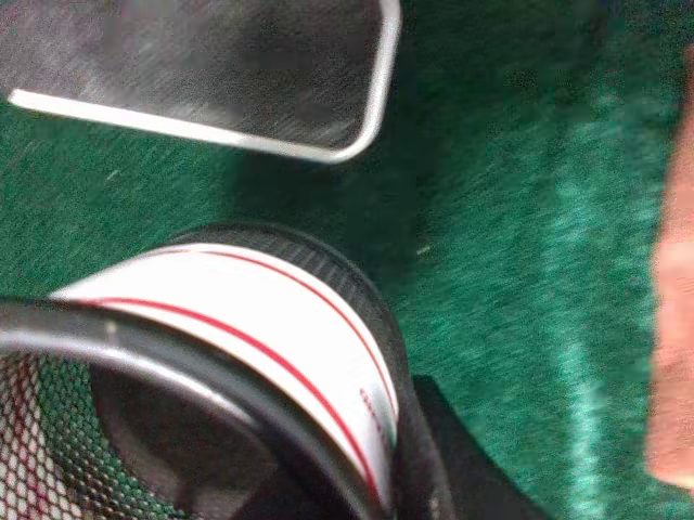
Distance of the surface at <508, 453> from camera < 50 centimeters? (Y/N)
Y

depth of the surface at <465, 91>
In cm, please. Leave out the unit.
24.0

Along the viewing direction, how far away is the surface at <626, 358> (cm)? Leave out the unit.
25.5

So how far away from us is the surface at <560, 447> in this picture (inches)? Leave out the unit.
10.3

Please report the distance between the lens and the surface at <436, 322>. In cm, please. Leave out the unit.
25.6

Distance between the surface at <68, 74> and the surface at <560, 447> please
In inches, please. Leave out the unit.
9.1

